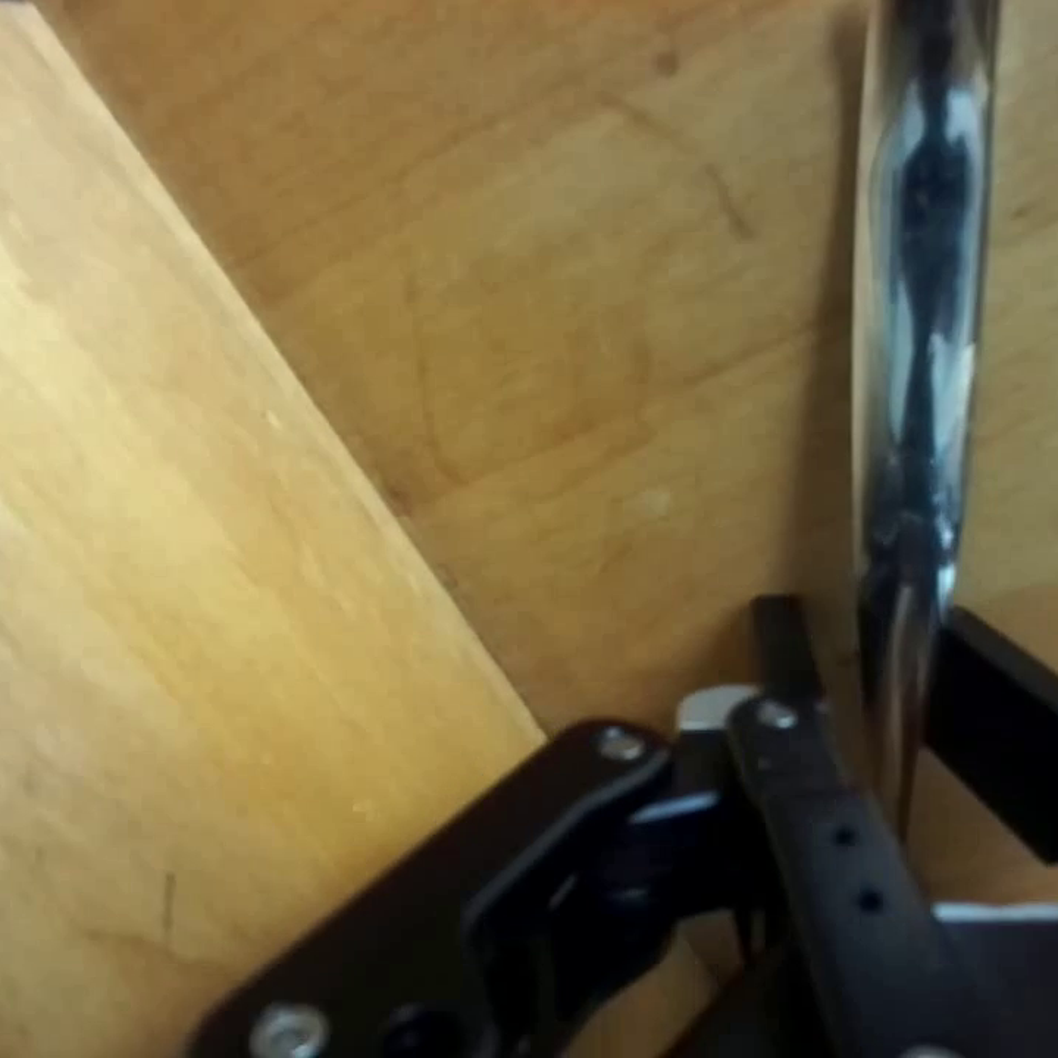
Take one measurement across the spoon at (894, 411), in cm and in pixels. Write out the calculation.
Actual size ≈ 1.4 cm
Endpoints: (853, 409), (968, 415)
Size in pixels = √((968 - 853)² + (415 - 409)²) = 115 px
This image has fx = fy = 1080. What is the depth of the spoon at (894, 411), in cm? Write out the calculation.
Depth = focal length × actual size / size in pixels = 1080 × 1.4 / 115 = 13.1 cm
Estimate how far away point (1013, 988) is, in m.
0.087
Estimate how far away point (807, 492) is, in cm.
15.7
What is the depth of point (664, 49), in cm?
13.3
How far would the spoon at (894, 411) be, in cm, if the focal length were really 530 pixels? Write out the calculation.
Depth = focal length × actual size / size in pixels = 530 × 1.4 / 115 = 6.5 cm
